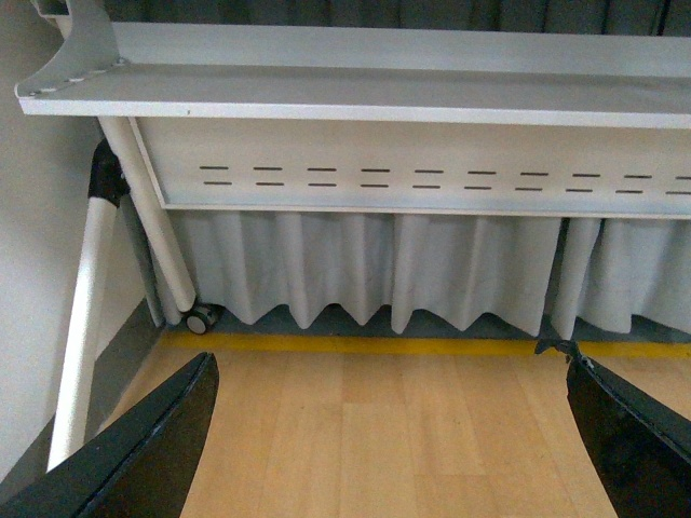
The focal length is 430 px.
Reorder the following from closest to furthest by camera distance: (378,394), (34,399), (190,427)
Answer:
1. (190,427)
2. (34,399)
3. (378,394)

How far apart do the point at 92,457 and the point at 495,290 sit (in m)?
0.926

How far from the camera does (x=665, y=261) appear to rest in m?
0.841

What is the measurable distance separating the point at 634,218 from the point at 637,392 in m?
0.875

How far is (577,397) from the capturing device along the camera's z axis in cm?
9.5

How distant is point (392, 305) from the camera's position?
0.904 metres

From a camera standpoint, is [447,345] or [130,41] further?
[447,345]

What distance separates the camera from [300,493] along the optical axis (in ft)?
2.185

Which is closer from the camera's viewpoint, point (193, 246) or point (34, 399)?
point (34, 399)

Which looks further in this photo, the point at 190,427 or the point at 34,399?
the point at 34,399

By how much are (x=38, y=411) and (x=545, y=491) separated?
77.1 centimetres

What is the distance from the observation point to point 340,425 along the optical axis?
2.531 ft

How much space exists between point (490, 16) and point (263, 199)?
483mm

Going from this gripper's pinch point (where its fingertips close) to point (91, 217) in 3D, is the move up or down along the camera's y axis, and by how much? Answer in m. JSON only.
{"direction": "up", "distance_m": 0.093}

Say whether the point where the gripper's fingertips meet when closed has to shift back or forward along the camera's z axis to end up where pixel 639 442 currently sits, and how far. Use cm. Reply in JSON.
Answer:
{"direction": "back", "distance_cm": 2.5}

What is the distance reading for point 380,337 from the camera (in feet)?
3.079

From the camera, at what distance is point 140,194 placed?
714mm

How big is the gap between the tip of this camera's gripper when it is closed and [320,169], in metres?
0.660

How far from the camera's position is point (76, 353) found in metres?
0.593

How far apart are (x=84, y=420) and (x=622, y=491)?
2.199ft

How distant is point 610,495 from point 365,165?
680 millimetres

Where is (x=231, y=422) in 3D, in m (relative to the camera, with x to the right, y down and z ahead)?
(-0.203, 0.282, 0.768)

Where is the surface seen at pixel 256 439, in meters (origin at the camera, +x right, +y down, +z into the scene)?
(-0.154, 0.303, 0.745)

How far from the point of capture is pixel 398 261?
85.7 cm

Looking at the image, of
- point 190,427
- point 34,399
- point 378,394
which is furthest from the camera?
point 378,394

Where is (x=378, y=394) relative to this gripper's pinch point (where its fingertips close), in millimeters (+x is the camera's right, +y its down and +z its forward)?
(55, 226, 724)

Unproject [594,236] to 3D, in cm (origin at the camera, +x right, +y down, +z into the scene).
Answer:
(46.3, -5.3, 79.5)
